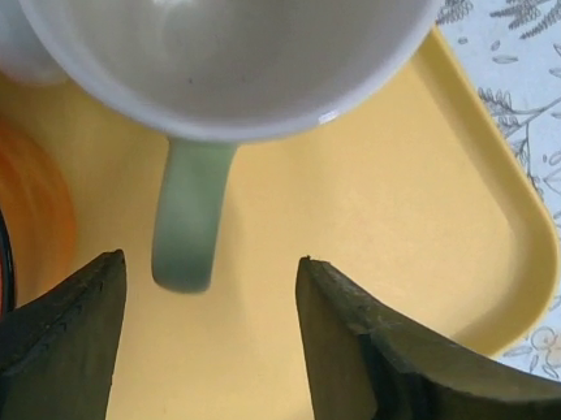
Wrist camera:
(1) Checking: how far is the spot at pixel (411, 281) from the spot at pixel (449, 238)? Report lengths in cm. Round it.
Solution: 2
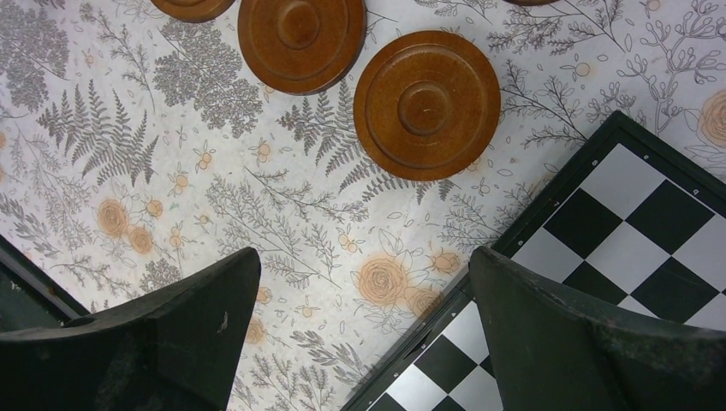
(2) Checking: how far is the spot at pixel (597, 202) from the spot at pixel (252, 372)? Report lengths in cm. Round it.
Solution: 33
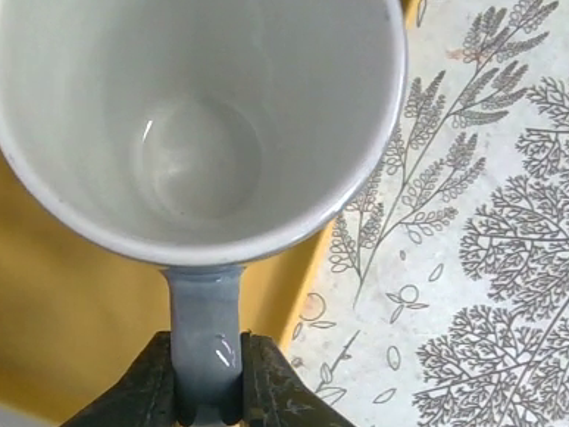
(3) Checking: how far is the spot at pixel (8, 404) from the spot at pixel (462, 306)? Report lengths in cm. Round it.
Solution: 14
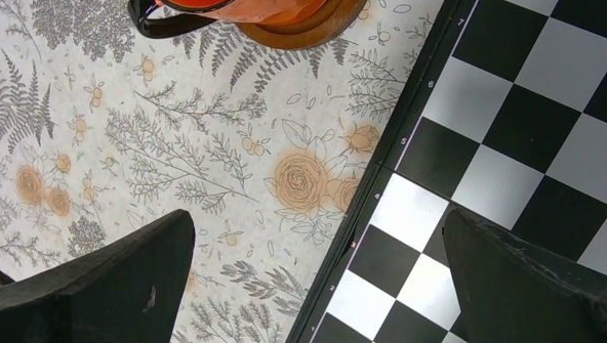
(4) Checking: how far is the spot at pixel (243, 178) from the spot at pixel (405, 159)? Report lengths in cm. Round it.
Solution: 13
